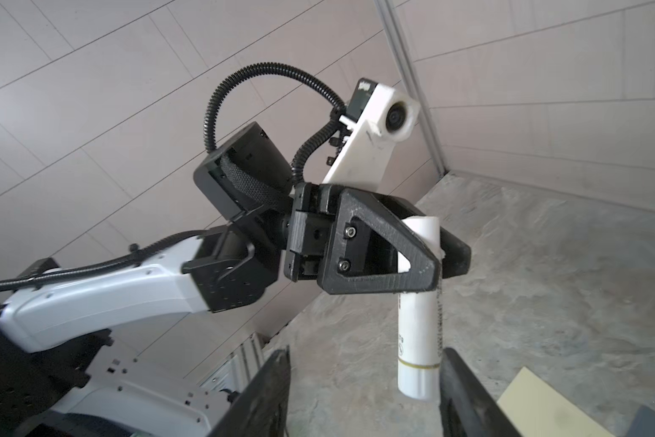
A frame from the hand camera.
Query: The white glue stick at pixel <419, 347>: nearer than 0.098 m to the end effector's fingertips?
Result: Yes
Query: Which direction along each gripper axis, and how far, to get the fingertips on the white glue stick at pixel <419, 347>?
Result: 0.036 m to the right; 0.050 m down; 0.045 m forward
